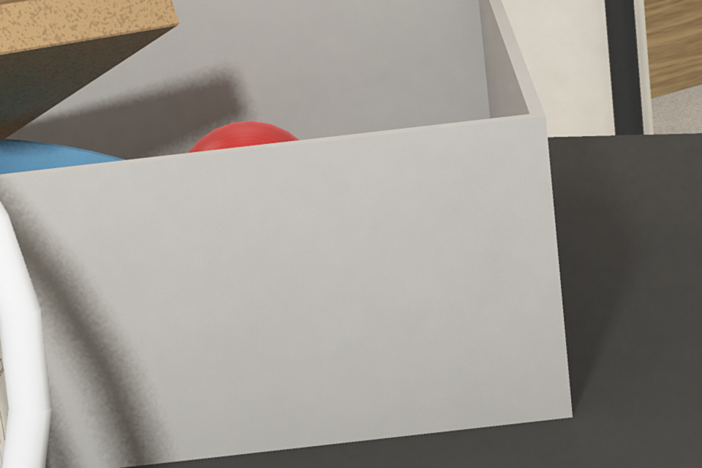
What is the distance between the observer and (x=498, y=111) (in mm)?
1056

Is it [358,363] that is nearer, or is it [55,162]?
[358,363]

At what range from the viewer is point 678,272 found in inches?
39.87

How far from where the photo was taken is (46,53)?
92.9 centimetres

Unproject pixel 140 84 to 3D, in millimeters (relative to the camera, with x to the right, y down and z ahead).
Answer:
(-104, -74, 1132)

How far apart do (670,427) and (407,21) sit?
0.34 meters

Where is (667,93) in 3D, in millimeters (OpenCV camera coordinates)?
(660, -293, 4749)

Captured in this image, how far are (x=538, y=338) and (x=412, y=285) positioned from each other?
0.05 metres

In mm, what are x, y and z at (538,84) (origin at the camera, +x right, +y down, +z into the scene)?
(181, -145, 2205)

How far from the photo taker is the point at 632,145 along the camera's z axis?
1204 mm

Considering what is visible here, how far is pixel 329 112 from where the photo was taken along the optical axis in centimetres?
113.8

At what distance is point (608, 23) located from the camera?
2160mm

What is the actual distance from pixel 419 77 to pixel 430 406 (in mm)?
300

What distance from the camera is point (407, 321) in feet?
2.82

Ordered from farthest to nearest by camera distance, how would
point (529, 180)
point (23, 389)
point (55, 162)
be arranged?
1. point (55, 162)
2. point (529, 180)
3. point (23, 389)

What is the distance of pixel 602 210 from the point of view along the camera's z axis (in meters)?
1.11

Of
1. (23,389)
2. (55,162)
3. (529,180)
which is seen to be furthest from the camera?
(55,162)

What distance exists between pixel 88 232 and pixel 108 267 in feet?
0.05

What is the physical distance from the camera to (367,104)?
113.7 cm

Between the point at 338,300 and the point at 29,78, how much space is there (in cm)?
19.3

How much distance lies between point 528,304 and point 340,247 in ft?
0.24

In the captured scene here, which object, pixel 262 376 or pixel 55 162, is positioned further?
pixel 55 162
